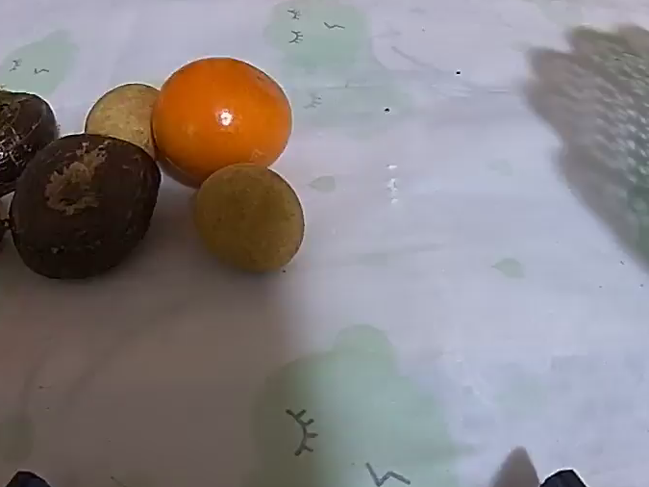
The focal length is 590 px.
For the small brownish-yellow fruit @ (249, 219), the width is 2.7 centimeters.
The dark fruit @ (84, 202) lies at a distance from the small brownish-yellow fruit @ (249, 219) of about 4.2 centimeters.
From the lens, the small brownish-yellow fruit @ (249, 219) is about 13.9 centimeters away.
